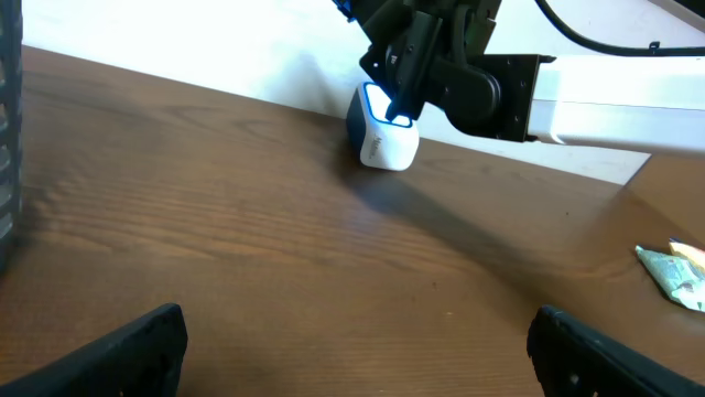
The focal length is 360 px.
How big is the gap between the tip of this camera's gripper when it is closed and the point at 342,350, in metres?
0.195

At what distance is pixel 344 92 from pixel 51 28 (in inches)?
15.38

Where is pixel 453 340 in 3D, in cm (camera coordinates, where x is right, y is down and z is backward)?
(8.8, 12.6, -31.9)

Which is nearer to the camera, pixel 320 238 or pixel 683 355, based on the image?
pixel 320 238

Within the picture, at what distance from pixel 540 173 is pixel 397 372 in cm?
64.1

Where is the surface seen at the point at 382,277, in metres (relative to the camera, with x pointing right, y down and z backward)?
(0.027, 0.076, -0.349)

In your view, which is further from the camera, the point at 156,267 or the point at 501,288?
the point at 501,288

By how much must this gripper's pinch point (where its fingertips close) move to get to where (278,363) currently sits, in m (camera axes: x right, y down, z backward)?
(-0.052, 0.079, -0.150)

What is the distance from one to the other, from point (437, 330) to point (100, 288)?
0.875 feet

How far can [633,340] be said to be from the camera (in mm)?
415

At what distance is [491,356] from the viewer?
0.320 metres

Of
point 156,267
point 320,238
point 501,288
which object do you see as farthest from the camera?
point 501,288

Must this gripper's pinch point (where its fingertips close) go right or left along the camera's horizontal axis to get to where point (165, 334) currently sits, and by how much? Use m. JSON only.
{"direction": "left", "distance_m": 0.045}

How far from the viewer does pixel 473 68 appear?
0.254 meters

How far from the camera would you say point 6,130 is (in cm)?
17.3

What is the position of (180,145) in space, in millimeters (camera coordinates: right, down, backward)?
(-195, -60, -397)

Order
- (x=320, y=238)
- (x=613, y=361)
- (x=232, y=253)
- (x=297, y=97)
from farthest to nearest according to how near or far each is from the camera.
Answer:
1. (x=297, y=97)
2. (x=320, y=238)
3. (x=232, y=253)
4. (x=613, y=361)

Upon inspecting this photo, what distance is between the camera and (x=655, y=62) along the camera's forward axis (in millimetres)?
208

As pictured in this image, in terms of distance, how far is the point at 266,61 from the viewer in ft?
1.728

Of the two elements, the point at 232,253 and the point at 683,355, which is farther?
the point at 683,355

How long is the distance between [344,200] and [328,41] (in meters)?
0.259

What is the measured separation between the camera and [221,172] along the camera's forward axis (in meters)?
0.385

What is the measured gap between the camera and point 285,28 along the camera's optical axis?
0.507 metres

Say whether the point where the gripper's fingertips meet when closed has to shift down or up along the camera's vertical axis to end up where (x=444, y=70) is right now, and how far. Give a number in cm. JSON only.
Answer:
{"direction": "up", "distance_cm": 13.0}

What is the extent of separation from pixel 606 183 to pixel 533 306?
0.663m

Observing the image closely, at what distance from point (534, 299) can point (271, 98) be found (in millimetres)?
462

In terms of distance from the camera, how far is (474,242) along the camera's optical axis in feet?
1.513
